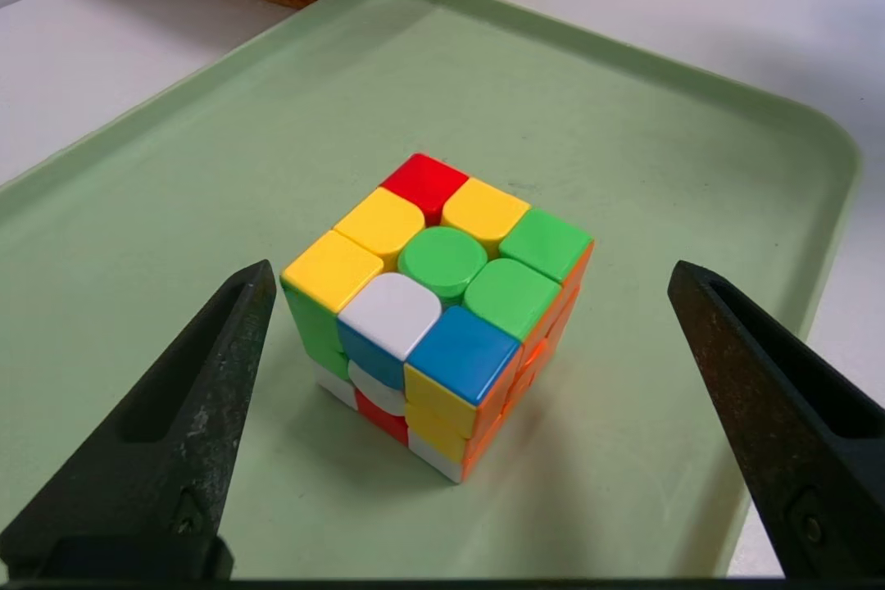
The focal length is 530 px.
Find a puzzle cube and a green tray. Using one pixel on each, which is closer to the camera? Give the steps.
Puzzle cube: pixel (437, 315), depth ≈ 11.5 cm
Green tray: pixel (70, 247), depth ≈ 19.6 cm
Compare the depths: 11.5 < 19.6
Closer to the camera: puzzle cube
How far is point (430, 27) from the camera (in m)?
0.288
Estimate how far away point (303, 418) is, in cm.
16.0
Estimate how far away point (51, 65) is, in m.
0.273
